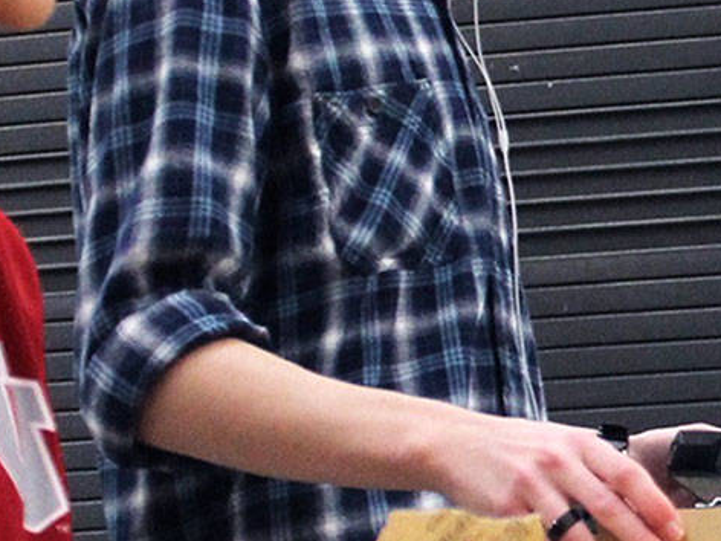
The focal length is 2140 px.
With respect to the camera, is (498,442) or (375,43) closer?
(498,442)

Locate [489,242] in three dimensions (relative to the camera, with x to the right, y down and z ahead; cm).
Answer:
(11, -2, 178)

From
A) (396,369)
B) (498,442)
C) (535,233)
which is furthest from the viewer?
(535,233)

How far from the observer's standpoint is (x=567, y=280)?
431cm

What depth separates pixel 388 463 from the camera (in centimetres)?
143

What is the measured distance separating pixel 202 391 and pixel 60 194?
124 inches

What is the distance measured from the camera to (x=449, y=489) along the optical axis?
1.41 meters

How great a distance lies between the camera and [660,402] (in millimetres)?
4231

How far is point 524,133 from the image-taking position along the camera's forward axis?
4.35m

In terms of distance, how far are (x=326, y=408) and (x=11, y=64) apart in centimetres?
328

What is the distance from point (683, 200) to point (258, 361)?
9.49 feet

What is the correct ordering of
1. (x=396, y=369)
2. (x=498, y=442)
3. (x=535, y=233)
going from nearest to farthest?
(x=498, y=442) < (x=396, y=369) < (x=535, y=233)

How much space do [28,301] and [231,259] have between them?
27 centimetres

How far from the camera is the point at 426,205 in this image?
170cm

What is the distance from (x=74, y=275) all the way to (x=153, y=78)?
3.02 m

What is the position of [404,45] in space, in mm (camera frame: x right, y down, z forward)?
(36, -184, 1741)

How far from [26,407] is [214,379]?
9.4 inches

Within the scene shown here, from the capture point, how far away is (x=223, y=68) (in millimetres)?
1627

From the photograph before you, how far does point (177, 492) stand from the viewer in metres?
1.65

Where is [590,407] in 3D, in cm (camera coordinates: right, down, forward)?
(46, 27, 428)

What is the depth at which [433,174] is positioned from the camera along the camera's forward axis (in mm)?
1716

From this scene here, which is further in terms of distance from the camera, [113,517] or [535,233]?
[535,233]

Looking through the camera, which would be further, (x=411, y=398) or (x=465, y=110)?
(x=465, y=110)
